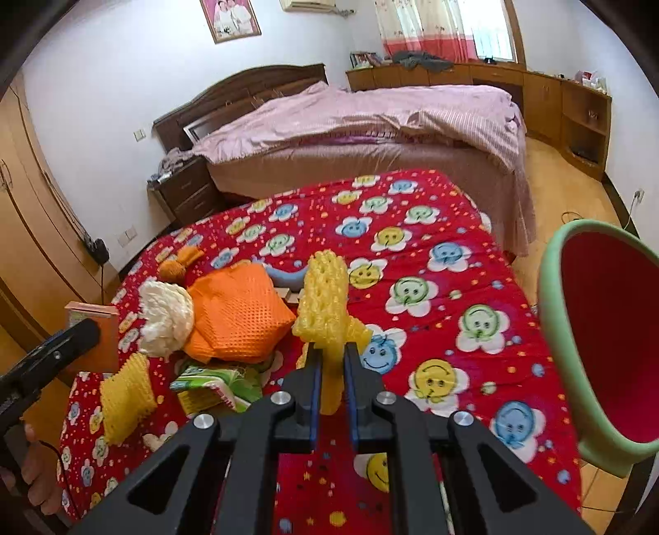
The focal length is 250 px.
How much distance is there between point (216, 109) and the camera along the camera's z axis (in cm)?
165.3

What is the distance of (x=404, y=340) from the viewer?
6.33 inches

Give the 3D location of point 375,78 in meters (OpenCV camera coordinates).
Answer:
(0.582, -2.693, 2.427)

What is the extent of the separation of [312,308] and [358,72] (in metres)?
3.761

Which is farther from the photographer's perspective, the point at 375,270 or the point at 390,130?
the point at 390,130

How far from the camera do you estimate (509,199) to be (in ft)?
1.892

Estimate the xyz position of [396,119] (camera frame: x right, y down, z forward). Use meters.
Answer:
(0.224, -0.573, 0.709)

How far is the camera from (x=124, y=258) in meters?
1.541

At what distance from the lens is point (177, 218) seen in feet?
5.104

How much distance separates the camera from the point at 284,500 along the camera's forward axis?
10.5 centimetres

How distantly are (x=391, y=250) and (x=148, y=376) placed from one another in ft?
0.864

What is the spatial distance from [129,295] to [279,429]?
1.319 feet

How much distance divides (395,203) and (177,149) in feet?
6.745

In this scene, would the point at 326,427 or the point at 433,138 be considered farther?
the point at 433,138

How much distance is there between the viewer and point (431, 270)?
19.3 cm

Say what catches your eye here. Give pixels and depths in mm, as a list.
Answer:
- red smiley tablecloth (433, 288): 181 mm

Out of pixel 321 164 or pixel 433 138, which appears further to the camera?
pixel 321 164

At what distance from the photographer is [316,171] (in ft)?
3.249
